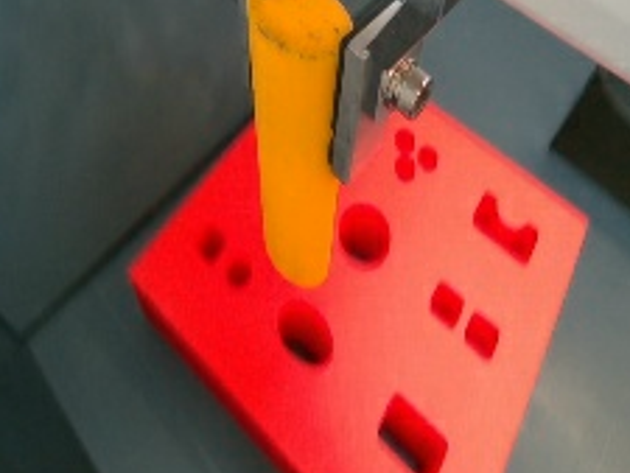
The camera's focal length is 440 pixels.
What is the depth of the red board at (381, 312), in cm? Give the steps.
Real size: about 23.5 cm
Edge pixels: (270, 448), (506, 160)
Apparent size = sqrt((506 - 270)^2 + (448 - 160)^2) = 372 px
Distance = focal length * real size / apparent size = 440 * 23.5 / 372 = 27.8 cm
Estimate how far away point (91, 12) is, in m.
0.321
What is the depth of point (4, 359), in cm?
27.5
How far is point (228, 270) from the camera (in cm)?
29.2
